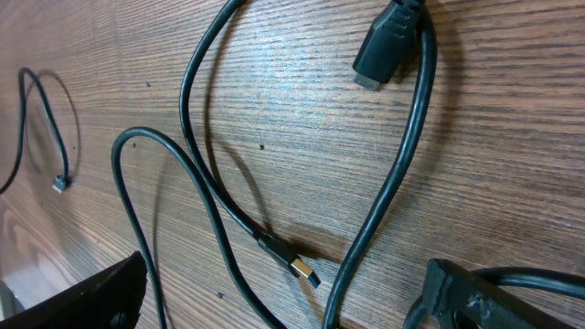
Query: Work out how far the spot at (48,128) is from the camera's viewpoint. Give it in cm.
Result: 36cm
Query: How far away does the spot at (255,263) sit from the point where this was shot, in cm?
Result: 18cm
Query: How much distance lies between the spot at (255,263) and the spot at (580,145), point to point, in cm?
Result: 16cm
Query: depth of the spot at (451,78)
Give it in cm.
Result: 11cm
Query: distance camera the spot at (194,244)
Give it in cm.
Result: 21cm
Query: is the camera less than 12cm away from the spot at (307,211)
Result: No
